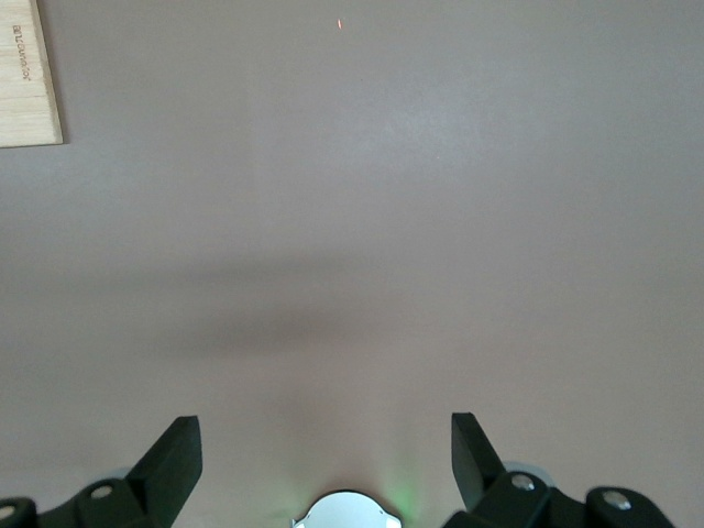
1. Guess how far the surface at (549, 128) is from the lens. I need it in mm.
606 mm
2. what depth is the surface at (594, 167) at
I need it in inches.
24.2 in
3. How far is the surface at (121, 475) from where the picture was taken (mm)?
731 mm
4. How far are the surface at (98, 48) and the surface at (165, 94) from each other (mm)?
110 mm
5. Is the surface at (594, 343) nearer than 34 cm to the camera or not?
no
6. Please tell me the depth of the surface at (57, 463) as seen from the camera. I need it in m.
0.726 m
